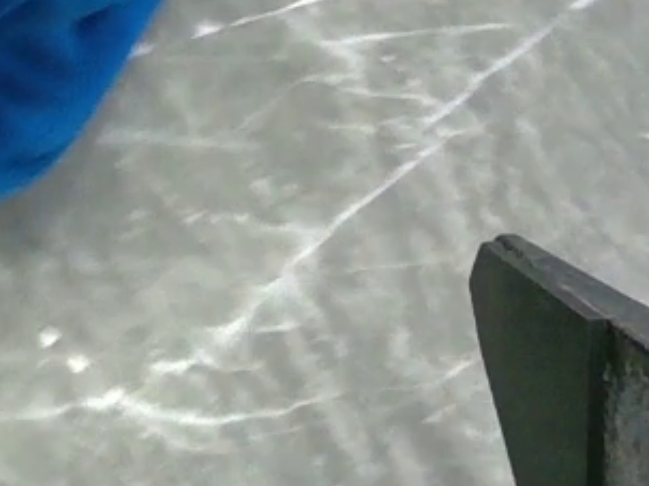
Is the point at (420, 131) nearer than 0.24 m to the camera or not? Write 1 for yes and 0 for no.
0
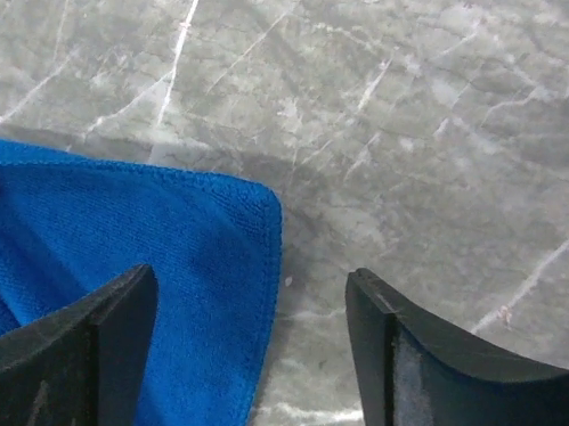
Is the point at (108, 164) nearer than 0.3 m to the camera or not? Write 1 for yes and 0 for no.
1
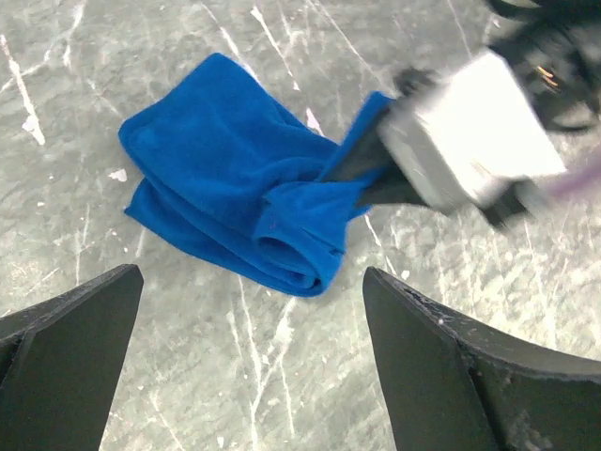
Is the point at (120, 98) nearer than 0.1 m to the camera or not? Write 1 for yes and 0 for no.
0
